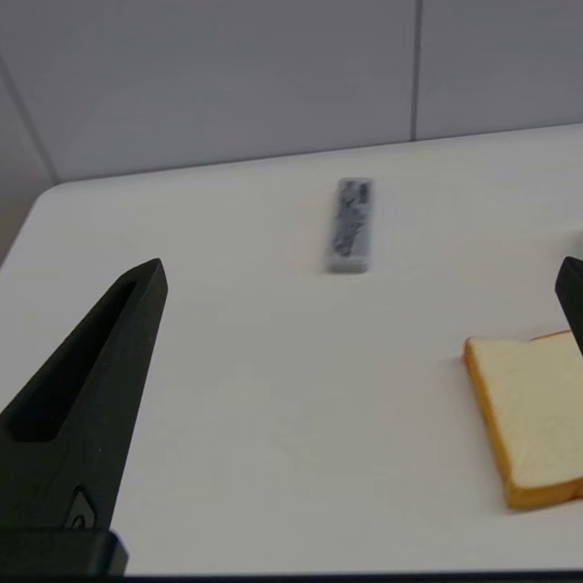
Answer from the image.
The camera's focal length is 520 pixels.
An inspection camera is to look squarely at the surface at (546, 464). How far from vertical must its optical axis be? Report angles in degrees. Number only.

1

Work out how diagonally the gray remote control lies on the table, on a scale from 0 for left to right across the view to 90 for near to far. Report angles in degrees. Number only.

81

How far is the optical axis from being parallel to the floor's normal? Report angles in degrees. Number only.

47

